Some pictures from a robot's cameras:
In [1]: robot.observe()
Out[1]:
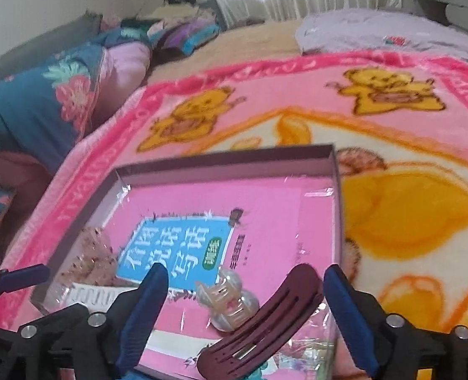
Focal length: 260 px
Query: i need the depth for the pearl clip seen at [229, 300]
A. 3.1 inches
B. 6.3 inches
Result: B.
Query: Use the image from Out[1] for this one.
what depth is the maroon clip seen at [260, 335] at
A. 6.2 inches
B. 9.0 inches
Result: A.
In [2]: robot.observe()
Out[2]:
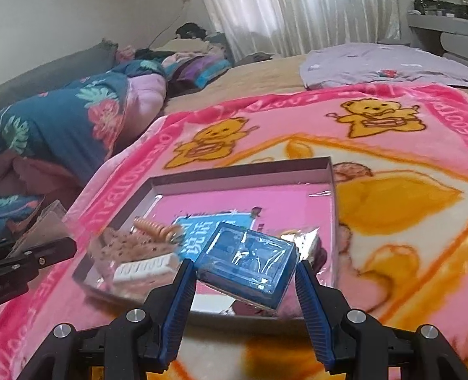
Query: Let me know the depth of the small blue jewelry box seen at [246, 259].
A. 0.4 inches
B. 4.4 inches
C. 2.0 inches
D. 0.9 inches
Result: B.
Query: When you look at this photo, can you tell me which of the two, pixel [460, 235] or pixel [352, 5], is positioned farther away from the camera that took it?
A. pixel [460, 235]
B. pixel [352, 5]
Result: B.
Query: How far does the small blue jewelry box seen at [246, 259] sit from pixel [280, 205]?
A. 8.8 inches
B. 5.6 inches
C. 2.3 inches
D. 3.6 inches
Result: A.
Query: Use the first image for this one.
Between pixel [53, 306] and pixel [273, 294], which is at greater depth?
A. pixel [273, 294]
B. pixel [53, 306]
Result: B.
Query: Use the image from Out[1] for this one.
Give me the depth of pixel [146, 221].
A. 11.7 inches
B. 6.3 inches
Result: A.
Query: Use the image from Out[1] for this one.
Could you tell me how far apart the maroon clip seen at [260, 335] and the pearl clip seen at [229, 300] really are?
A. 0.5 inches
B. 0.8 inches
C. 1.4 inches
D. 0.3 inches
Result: C.
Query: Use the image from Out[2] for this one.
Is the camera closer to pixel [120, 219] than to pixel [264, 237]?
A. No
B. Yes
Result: A.
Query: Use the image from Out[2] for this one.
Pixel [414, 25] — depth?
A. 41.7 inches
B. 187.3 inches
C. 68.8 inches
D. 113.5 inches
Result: C.
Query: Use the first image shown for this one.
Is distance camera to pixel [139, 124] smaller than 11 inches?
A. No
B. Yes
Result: A.
